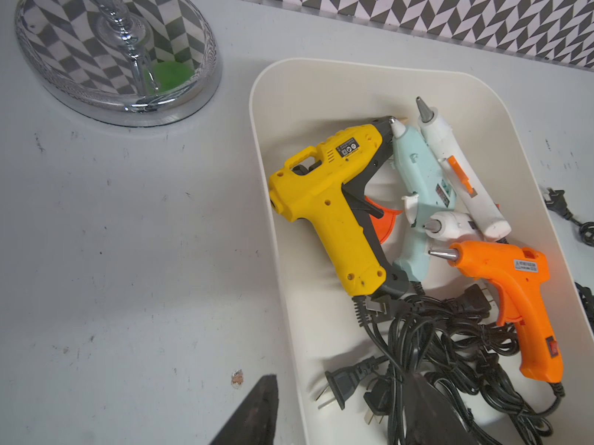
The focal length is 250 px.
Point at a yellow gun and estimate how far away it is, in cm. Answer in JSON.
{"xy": [319, 193], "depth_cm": 20.3}
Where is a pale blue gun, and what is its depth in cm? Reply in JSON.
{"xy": [432, 197], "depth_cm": 24.5}
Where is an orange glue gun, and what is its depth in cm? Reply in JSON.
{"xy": [514, 267], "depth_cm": 22.2}
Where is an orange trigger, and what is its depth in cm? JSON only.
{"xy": [383, 224], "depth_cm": 25.1}
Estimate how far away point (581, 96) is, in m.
0.49
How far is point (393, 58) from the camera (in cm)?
37.5
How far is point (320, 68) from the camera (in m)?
0.21
